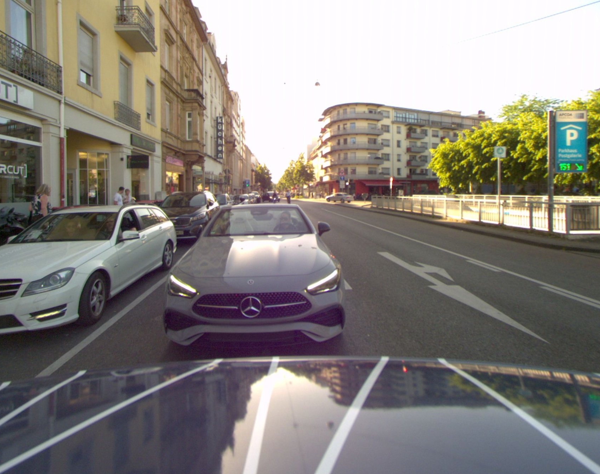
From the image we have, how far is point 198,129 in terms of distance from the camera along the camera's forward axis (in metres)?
22.8

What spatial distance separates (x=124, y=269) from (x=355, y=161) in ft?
191

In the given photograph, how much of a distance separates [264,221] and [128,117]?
13.0 meters

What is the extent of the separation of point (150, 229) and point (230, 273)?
357 cm

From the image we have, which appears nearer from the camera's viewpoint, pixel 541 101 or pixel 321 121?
pixel 541 101

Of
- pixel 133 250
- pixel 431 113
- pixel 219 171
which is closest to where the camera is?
pixel 133 250

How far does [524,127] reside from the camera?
26.0m

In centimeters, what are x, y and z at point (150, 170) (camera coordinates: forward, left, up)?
(1705, 836, 367)

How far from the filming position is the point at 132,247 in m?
4.80

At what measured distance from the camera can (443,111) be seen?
254 ft

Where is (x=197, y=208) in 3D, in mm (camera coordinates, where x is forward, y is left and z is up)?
(10377, 3407, 945)

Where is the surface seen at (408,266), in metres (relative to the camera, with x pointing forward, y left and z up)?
(7.39, -2.31, -0.59)

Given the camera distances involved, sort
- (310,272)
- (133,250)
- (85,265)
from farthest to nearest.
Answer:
1. (133,250)
2. (85,265)
3. (310,272)

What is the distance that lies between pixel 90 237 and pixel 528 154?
30.1 m

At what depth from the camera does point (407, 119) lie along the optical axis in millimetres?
64866

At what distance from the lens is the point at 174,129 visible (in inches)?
797

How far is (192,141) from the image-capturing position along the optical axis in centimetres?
2240

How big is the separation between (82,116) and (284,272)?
1112 centimetres

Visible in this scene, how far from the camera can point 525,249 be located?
10.2m

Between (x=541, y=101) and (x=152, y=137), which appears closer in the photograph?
(x=152, y=137)

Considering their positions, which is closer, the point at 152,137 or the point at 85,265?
the point at 85,265

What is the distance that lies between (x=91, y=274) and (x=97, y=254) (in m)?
0.41

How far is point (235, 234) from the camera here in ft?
18.0
